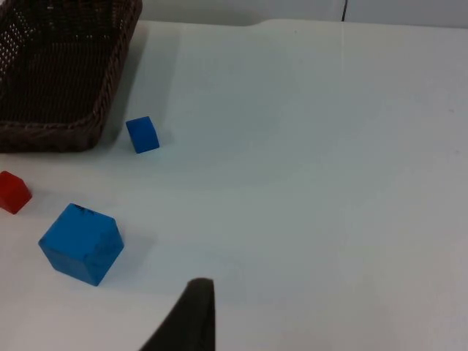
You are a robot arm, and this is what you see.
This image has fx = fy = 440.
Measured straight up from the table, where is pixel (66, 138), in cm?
3.8
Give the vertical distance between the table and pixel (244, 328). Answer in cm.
0.0
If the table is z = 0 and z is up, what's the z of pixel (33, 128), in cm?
5.5
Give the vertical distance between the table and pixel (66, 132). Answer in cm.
4.8
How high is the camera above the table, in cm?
38.3
